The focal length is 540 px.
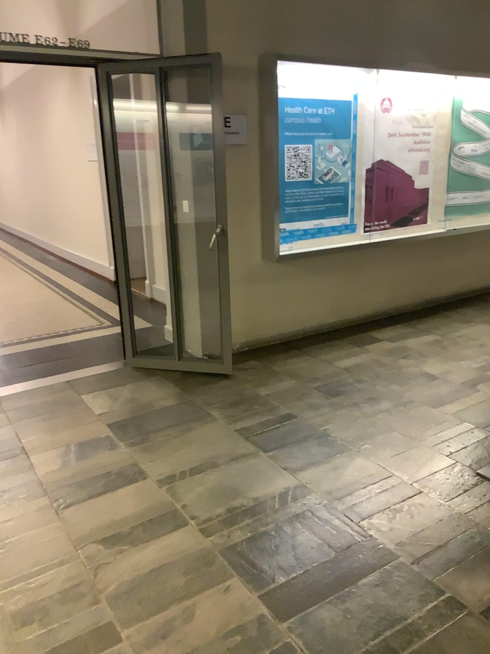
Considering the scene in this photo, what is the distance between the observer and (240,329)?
4426 mm

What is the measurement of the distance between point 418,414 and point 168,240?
88.2 inches

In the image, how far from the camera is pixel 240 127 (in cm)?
403

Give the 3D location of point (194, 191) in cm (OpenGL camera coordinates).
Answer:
(-35, 89, -378)

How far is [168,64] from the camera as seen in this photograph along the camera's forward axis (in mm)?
3463

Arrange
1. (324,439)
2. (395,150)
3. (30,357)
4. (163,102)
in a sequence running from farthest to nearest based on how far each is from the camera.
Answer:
(395,150), (30,357), (163,102), (324,439)

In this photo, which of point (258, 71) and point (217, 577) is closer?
point (217, 577)

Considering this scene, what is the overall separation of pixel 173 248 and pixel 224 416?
156 cm

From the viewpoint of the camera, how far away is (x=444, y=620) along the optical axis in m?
1.81

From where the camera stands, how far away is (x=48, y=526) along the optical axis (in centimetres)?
233

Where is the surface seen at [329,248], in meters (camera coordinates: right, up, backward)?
(0.73, 0.62, -4.66)

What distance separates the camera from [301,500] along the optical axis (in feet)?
8.08

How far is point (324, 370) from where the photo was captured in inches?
157

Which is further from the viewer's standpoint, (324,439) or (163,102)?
(163,102)

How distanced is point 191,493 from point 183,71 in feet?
8.37

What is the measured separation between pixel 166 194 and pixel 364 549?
9.58 feet

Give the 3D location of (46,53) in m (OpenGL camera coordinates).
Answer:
(-1.28, 1.72, -3.52)

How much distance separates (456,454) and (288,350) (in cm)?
185

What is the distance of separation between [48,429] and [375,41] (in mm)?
3935

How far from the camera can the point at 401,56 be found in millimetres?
4621

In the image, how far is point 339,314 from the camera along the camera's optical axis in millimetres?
4945

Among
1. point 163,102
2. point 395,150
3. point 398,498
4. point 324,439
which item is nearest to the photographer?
point 398,498

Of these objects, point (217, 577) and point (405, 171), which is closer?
point (217, 577)
